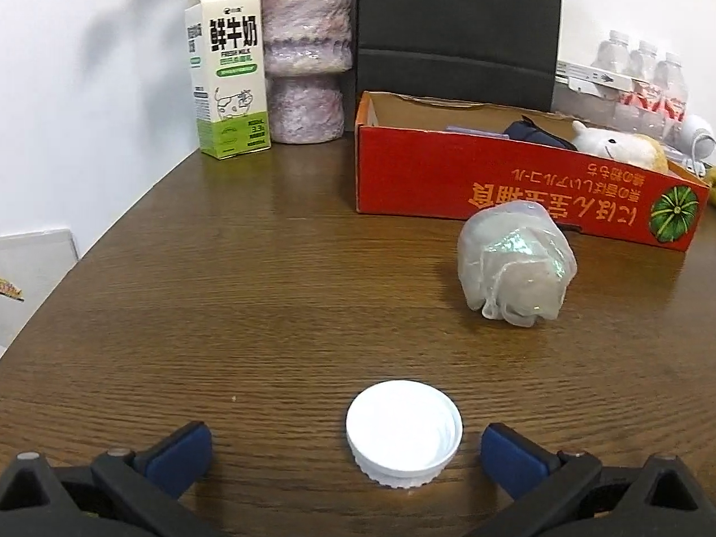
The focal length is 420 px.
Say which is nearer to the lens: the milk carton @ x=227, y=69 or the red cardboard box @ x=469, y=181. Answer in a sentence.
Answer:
Between the milk carton @ x=227, y=69 and the red cardboard box @ x=469, y=181, the one that comes first in depth is the red cardboard box.
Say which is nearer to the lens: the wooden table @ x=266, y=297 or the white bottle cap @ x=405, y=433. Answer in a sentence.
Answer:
Between the wooden table @ x=266, y=297 and the white bottle cap @ x=405, y=433, the one that comes first in depth is the white bottle cap.
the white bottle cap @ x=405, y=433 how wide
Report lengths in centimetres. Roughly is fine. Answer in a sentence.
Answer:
The breadth of the white bottle cap @ x=405, y=433 is about 4cm.
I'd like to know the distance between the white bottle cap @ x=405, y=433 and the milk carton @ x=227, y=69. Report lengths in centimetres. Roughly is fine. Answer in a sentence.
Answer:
distance from the white bottle cap @ x=405, y=433 to the milk carton @ x=227, y=69 is roughly 45cm
